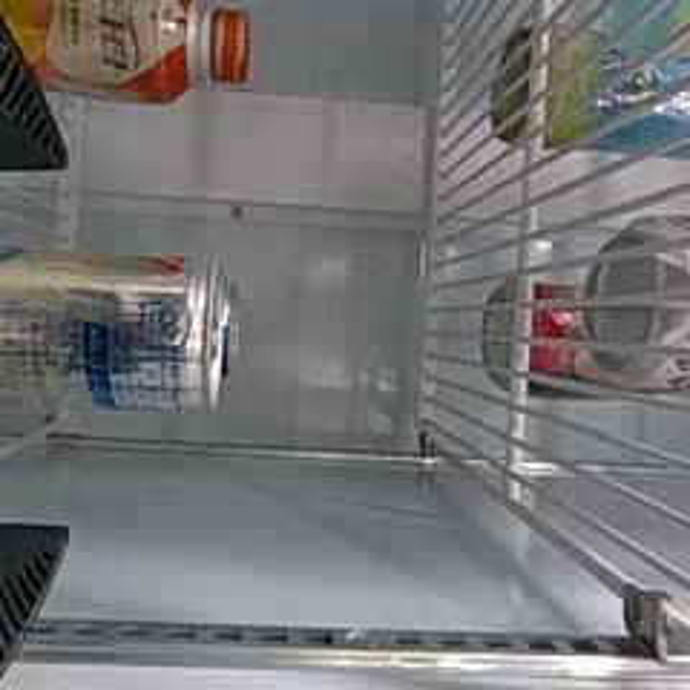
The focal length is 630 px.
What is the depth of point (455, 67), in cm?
46.4
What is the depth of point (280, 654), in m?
0.186
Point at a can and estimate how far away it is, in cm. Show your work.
Position in the image: (47, 332)
Endpoints: (1, 404), (9, 252)
Size in the image = sqrt((9 - 1)**2 + (404 - 252)**2) = 152 px
Actual size ~ 4.9 cm
Depth = focal length * actual size / size in the image = 630 * 4.9 / 152 = 20.3 cm
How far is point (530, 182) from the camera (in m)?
0.314
